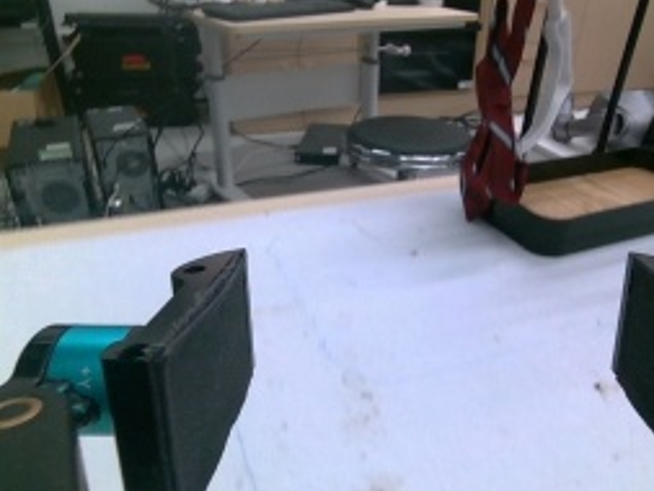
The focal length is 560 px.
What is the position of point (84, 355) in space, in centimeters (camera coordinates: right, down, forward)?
(-3.2, 1.5, 7.8)

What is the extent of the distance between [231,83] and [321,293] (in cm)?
162.3

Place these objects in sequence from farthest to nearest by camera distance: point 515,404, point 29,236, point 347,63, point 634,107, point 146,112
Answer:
point 146,112
point 634,107
point 347,63
point 29,236
point 515,404

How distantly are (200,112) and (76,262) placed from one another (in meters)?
2.473

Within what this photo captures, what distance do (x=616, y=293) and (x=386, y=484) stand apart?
20.8cm

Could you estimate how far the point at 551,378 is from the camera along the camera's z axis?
0.271 m

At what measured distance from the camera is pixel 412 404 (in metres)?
0.258

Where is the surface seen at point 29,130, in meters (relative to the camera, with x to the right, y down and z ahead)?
(-0.780, -0.303, 1.567)

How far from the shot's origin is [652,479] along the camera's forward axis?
0.709 ft

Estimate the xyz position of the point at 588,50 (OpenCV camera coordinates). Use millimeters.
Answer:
(1468, -1098, 3045)

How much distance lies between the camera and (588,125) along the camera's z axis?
2417 millimetres

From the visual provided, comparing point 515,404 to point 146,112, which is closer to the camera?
point 515,404

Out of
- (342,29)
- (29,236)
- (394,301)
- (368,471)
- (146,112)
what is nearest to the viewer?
(368,471)

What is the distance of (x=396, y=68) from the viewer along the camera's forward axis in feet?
9.387

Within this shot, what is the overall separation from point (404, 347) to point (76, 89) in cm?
267.4

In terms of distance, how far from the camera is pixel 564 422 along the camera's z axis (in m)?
0.244

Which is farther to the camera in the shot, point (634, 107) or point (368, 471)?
point (634, 107)

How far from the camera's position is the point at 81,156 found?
1400 mm

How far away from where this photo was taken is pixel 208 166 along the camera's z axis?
226.3 centimetres

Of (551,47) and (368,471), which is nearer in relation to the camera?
(368,471)

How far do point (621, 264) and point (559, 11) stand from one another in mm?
173

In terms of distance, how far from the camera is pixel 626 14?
9.860ft

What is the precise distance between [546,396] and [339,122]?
101.36 inches
